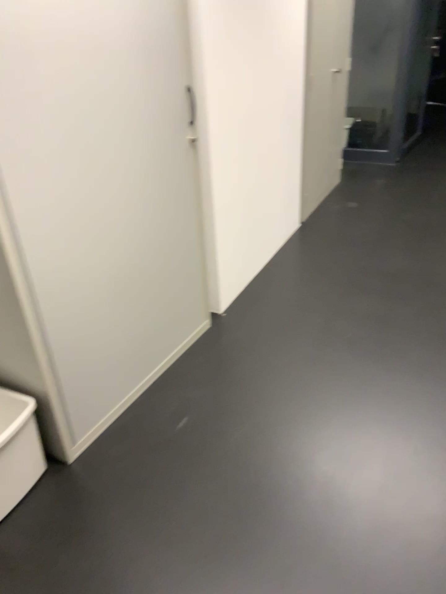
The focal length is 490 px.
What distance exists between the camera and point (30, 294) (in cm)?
149

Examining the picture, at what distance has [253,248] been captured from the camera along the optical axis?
3.03 meters

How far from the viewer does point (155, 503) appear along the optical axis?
5.34ft

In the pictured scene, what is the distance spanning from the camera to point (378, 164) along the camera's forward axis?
188 inches

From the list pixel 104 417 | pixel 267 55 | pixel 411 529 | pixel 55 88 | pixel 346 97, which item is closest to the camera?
pixel 55 88

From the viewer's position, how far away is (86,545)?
4.96 ft

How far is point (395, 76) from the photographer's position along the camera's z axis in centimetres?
441

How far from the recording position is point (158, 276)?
208 centimetres

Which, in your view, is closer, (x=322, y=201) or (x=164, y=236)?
(x=164, y=236)

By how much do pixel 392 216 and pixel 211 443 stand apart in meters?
2.52

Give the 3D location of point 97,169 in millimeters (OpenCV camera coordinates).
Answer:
(-410, -400, 1616)

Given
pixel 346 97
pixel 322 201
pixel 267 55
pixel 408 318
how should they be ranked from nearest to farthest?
pixel 408 318
pixel 267 55
pixel 322 201
pixel 346 97

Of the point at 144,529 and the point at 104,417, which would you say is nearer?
the point at 144,529

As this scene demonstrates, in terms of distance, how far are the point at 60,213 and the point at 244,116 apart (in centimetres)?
141

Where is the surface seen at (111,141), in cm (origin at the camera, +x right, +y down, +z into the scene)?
(-37, -50, 164)

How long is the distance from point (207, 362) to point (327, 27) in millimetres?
2776

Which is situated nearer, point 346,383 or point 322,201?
point 346,383

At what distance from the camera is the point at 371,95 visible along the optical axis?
4.56 metres

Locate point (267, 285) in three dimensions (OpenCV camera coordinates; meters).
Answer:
(0.26, -0.03, 2.88)

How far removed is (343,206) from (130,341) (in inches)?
98.3

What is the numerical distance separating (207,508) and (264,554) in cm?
24

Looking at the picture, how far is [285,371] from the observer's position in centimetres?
219

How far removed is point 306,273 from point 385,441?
133 cm
